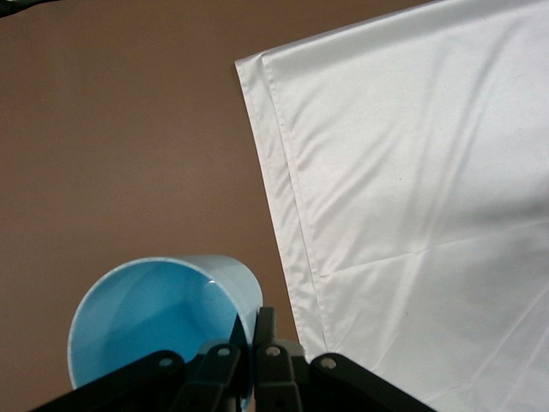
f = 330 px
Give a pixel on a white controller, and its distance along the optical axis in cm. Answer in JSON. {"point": null, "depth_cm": null}
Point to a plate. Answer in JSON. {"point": null}
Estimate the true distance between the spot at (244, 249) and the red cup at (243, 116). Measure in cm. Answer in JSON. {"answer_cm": null}
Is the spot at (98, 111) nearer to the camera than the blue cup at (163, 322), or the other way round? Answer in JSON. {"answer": "blue cup at (163, 322)"}
